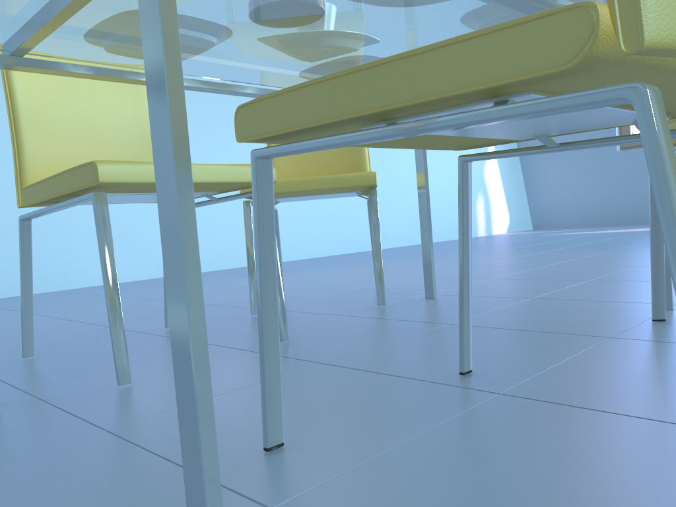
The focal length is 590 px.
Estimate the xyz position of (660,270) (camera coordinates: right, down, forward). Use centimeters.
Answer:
(63, 3, 114)

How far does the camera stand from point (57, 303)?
2.47 m

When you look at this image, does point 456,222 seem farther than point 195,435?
Yes

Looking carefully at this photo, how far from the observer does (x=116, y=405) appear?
874 millimetres

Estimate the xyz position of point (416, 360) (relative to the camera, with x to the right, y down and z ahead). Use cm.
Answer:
(14, 18, 100)

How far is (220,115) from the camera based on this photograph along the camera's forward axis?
3804 mm

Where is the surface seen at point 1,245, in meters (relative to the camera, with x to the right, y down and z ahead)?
(-1.70, -0.04, 2.97)

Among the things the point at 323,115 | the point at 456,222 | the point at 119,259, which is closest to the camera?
the point at 323,115

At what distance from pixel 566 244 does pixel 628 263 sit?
1.34 m

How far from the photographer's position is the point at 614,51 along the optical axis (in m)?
0.37

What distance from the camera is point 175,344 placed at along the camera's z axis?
0.46 meters

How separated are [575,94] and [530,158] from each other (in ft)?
20.5

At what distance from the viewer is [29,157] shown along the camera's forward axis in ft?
4.05

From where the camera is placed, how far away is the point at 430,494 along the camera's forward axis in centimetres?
52

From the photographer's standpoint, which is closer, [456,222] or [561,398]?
[561,398]

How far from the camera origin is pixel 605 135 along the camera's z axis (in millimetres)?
5686

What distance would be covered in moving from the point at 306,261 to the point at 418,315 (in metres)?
2.52

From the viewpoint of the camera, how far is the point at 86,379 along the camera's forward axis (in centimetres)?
106

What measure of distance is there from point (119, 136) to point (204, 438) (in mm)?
1116

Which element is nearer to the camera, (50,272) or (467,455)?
(467,455)

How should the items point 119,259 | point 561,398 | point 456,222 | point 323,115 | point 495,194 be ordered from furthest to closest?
point 495,194, point 456,222, point 119,259, point 561,398, point 323,115

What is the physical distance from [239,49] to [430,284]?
0.91 m

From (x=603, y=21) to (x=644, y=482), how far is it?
0.39 m
